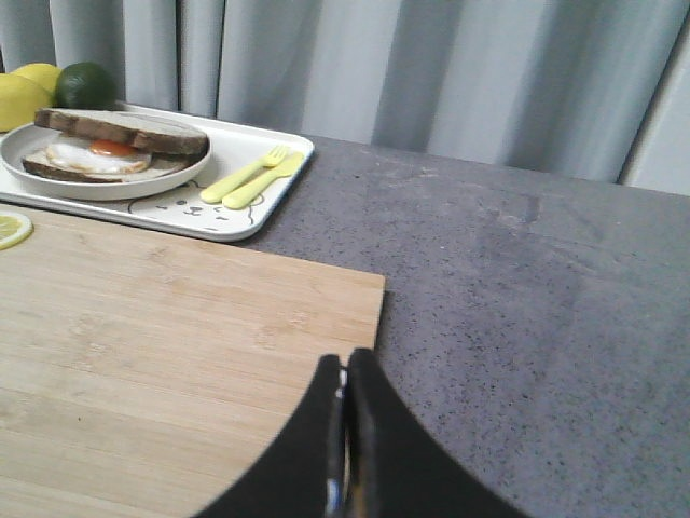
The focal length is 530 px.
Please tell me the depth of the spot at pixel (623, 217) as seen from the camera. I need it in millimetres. Depth: 604 millimetres.
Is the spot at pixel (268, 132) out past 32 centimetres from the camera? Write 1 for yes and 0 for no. 1
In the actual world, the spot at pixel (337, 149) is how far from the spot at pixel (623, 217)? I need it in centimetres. ~34.8 centimetres
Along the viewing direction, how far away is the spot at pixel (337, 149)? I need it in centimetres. Roughly 69.2 centimetres from the viewpoint.
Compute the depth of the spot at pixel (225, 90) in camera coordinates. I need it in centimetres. About 73.1 centimetres.
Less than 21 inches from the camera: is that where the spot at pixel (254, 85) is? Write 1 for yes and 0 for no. 0
